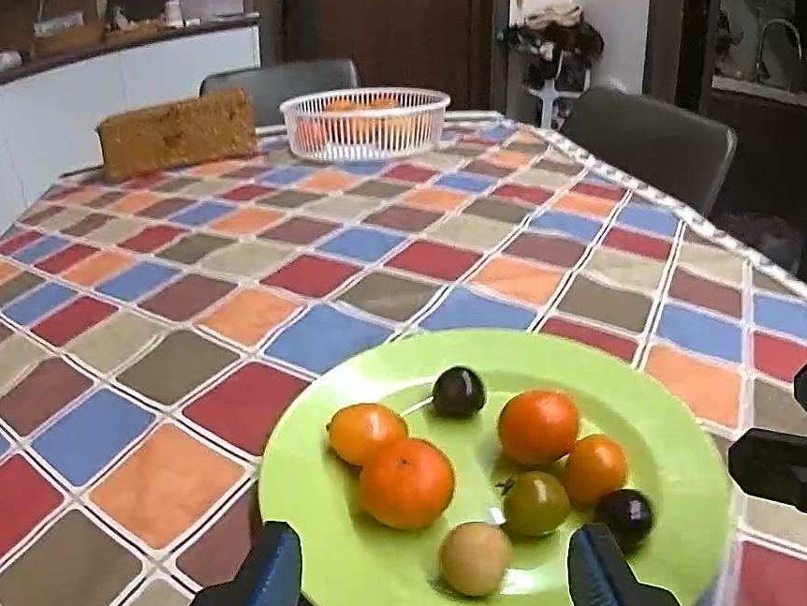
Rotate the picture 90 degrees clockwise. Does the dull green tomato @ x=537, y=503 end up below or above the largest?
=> Below
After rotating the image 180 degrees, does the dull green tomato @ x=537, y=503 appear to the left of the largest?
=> Yes
